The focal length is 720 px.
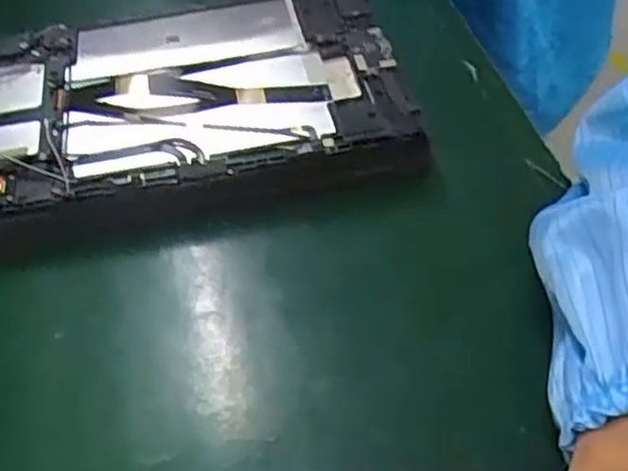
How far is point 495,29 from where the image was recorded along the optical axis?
739 millimetres

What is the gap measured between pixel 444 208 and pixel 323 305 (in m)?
0.09

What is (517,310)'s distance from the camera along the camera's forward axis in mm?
332

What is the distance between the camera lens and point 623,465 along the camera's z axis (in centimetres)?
20.6

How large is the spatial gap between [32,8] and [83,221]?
2.743ft

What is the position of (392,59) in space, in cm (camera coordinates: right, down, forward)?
(4.2, -9.6, 39.0)

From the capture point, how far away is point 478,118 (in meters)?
0.39

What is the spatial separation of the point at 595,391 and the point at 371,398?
99 mm

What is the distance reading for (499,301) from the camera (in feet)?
1.11

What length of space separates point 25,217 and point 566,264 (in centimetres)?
23.9

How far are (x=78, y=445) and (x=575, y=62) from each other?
2.637 feet

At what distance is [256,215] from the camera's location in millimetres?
356

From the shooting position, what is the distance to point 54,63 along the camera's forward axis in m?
0.41

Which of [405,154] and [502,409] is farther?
[405,154]

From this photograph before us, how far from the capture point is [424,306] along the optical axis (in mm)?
335

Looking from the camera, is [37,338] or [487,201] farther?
[487,201]

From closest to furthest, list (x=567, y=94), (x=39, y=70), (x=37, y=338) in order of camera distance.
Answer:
(x=37, y=338) → (x=39, y=70) → (x=567, y=94)

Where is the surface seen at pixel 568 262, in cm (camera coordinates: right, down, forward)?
(9.1, 1.0, 26.0)

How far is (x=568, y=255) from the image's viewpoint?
0.855 feet

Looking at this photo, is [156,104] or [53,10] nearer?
[156,104]

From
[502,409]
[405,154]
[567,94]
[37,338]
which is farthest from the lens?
[567,94]

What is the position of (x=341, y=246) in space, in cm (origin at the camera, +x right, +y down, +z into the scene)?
(1.4, 0.5, 35.7)

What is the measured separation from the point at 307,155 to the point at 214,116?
59mm
